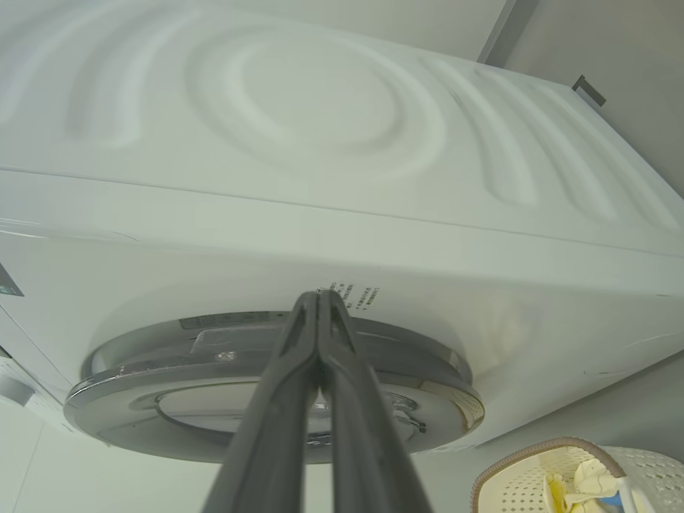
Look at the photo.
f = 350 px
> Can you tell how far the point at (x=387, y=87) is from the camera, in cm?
Looks like 30.9 cm.
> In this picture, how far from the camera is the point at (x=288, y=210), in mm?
It's roughly 199 mm from the lens.
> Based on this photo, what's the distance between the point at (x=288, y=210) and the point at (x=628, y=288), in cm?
roughly 24.2 cm
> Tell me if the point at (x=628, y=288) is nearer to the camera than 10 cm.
no
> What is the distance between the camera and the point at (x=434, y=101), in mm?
Close to 319 mm.
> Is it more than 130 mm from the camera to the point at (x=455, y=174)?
yes
